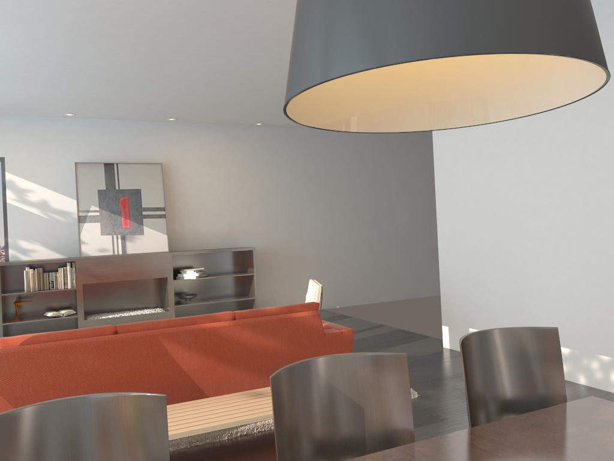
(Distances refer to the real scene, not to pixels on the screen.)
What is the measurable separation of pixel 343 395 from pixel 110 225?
6491 mm

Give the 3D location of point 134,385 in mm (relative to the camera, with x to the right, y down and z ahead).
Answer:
(-1070, 987, 3300)

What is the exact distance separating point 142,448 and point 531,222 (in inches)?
167

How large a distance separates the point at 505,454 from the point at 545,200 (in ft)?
11.8

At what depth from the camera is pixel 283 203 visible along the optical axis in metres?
8.98

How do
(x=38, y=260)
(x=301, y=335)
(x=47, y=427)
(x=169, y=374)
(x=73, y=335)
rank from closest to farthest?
(x=47, y=427), (x=73, y=335), (x=169, y=374), (x=301, y=335), (x=38, y=260)

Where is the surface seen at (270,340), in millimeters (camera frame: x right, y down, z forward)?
(-249, 784, 3656)

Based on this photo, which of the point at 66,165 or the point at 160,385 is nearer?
the point at 160,385

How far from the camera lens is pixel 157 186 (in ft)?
25.9

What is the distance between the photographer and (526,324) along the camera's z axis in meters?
4.90

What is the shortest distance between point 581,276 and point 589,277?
0.25 ft

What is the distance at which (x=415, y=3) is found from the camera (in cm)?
74

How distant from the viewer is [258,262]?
8748 mm

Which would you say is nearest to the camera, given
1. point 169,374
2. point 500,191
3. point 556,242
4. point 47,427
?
point 47,427

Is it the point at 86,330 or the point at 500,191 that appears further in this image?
the point at 500,191

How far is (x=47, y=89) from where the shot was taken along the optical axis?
20.1 feet

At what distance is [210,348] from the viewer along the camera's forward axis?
347 centimetres

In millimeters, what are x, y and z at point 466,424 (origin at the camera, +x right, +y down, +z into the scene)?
(1090, 1359, 3639)

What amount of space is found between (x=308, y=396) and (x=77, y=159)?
696cm

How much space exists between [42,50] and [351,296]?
6.31m

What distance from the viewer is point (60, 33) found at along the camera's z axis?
4502 mm

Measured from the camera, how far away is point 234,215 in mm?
8599
